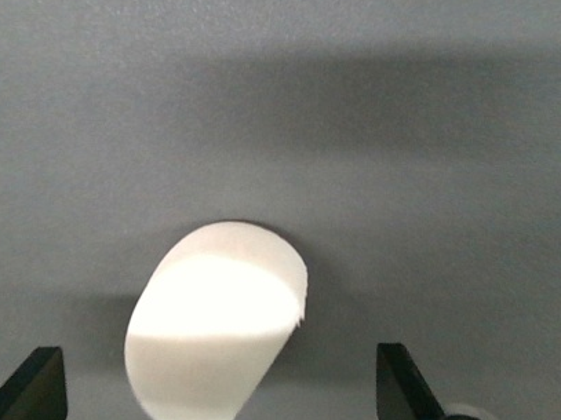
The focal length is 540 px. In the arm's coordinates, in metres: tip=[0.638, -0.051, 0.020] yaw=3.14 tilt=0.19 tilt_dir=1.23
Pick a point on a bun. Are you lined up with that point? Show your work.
Bun: pixel (214, 327)
Where the gripper would land: (223, 379)
Gap right in the picture ≈ 0.000 m
Gap up in the picture ≈ 0.024 m
Picture right, in the arm's axes = (cos(yaw), sin(yaw)) = (cos(3.14), sin(3.14)) = (-1.000, 0.002)
Picture up, in the arm's axes = (-sin(yaw), cos(yaw)) = (-0.002, -1.000)
Move = gap right · picture right + gap up · picture up = 0.000 · (-1.000, 0.002) + 0.024 · (-0.002, -1.000) = (0.000, -0.024) m
New position = tip + move = (0.638, -0.051) + (0.000, -0.024) = (0.638, -0.075) m
Distance to move = √(0.000² + (-0.024)²) = 0.024 m
Lined up (within 0.02 m)? 0.024 ≥ 0.02, so no
